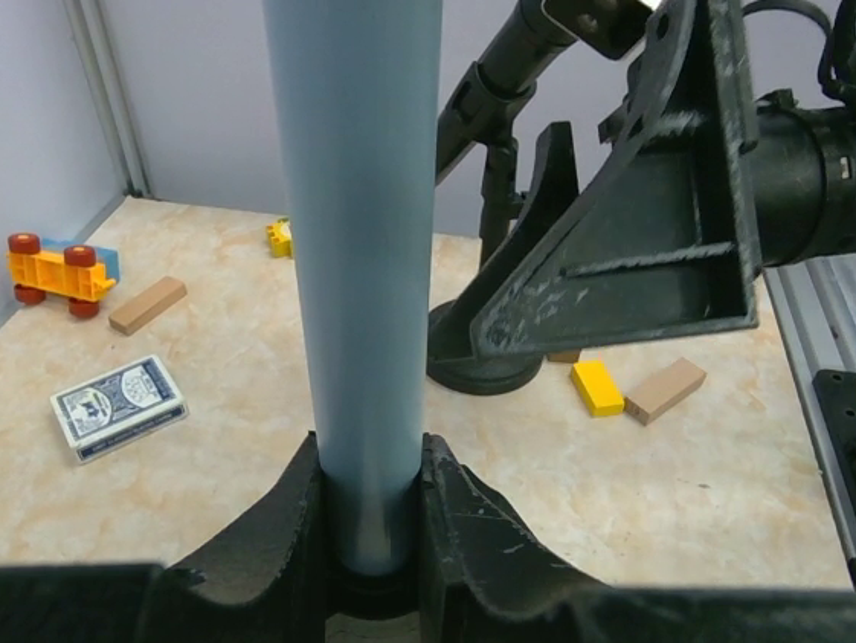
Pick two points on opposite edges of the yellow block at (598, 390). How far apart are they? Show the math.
True size ≈ 5.1 cm
Endpoints: (582, 362), (611, 414)
Apparent size = √((611 − 582)² + (414 − 362)²) = 60 px
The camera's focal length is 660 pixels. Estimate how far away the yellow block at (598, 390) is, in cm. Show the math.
Distance from the camera = focal length × true size ÷ apparent size = 660 × 5.1 ÷ 60 = 56.1 cm
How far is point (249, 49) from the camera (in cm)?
69.2
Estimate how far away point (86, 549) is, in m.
0.448
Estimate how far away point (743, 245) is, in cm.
18.5
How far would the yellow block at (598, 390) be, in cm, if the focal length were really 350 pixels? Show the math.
Distance from the camera = focal length × true size ÷ apparent size = 350 × 5.1 ÷ 60 = 29.7 cm
